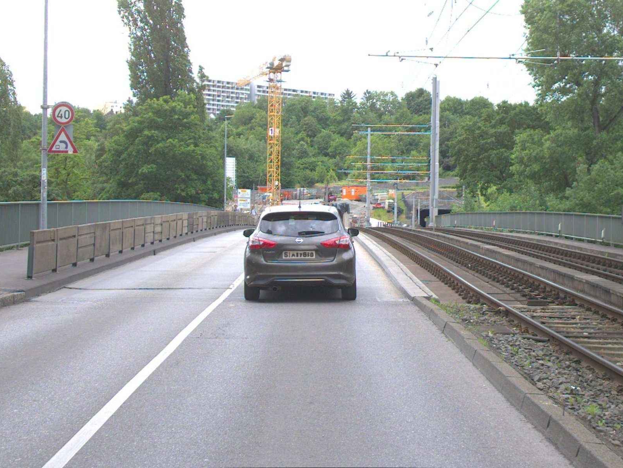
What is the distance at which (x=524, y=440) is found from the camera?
8.92m

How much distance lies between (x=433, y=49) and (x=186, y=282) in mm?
13660

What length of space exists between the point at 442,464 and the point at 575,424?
1.20 metres

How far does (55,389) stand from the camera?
1111cm

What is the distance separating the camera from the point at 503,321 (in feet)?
58.0

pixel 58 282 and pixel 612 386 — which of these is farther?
pixel 58 282

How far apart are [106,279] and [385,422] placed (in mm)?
16533

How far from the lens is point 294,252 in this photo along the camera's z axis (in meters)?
19.9

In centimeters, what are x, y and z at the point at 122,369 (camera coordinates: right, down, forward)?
(-176, 126, 1246)

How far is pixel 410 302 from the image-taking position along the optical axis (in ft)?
67.5

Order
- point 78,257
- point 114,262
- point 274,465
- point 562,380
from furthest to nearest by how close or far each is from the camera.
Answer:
1. point 114,262
2. point 78,257
3. point 562,380
4. point 274,465

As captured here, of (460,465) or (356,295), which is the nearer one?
(460,465)

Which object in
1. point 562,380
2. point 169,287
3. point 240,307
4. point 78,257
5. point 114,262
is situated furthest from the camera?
point 114,262

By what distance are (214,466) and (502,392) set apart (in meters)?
3.86

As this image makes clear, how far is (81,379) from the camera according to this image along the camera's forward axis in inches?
464

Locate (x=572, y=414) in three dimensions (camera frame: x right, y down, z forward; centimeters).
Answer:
(181, 124, 922)

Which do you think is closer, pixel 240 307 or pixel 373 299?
pixel 240 307

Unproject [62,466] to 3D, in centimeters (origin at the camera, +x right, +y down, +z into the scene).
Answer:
(-147, 136, 788)

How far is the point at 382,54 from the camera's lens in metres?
35.6

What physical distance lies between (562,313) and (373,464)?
12.2m

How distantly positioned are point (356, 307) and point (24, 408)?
9824 millimetres

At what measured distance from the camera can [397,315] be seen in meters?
18.3

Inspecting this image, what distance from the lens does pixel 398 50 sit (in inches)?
1401
